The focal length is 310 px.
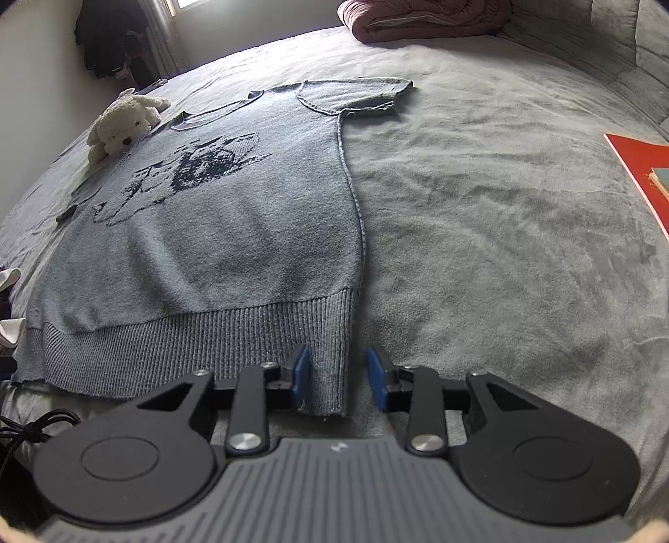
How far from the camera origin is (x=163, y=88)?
3.545ft

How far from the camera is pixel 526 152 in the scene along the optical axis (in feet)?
0.79

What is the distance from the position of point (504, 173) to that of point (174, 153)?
0.44 meters

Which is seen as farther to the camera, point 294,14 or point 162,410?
point 294,14

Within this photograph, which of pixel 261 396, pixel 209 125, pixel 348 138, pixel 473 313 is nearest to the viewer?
pixel 261 396

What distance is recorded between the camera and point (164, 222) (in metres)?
0.27

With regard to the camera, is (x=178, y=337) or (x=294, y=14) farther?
(x=294, y=14)

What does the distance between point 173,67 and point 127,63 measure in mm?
423

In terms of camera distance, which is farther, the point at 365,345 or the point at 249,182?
the point at 249,182

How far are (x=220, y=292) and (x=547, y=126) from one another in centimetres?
37.4

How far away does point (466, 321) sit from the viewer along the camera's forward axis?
6.22 inches

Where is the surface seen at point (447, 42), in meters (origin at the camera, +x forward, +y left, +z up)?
(0.584, -0.279, 0.593)

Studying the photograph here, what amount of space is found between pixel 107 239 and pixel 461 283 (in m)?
0.37

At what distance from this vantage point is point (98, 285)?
0.805 feet

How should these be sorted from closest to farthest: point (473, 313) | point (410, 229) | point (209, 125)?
point (473, 313), point (410, 229), point (209, 125)

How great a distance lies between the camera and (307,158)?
0.939ft

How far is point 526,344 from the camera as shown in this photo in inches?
5.42

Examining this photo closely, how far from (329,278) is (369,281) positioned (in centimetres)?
2.5

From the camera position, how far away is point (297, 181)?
263 mm

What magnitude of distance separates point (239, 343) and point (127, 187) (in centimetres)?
36.7

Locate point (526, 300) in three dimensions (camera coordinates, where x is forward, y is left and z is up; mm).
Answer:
(154, -108, -13)

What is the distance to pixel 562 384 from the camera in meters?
0.12

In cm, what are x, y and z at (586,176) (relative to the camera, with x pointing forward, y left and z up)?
(20.5, -23.0, 9.3)
